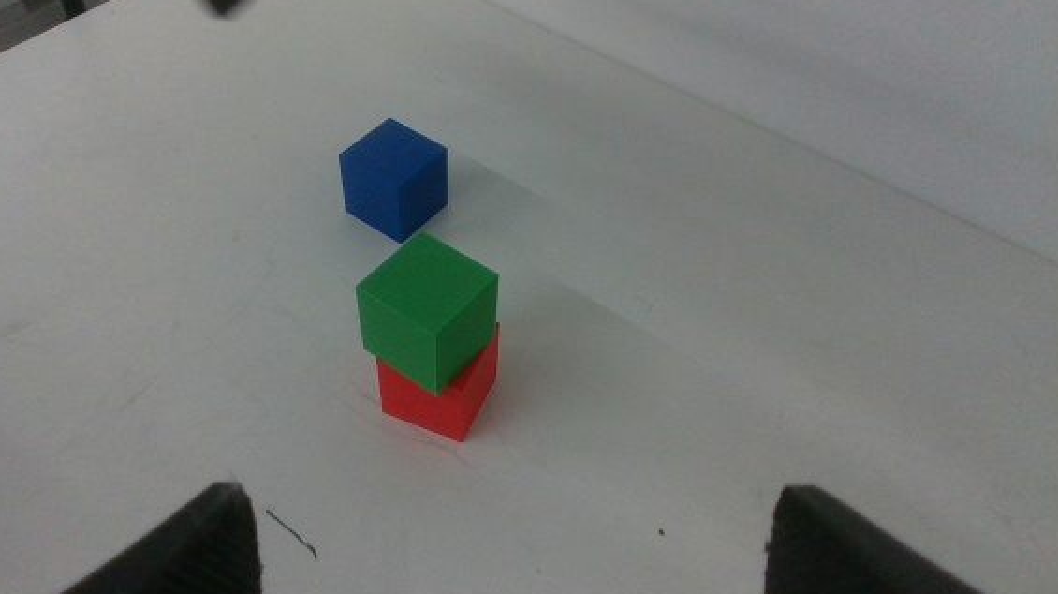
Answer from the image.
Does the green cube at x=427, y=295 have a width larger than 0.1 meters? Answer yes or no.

No.

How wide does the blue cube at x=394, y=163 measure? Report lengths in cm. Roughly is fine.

Around 8 centimeters across.

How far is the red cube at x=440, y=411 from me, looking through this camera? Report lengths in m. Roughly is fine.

Approximately 0.46 meters.

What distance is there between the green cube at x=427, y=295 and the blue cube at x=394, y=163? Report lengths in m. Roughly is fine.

Somewhere around 0.15 meters.

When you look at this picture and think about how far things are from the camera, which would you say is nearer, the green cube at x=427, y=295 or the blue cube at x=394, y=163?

The green cube is closer to the camera.

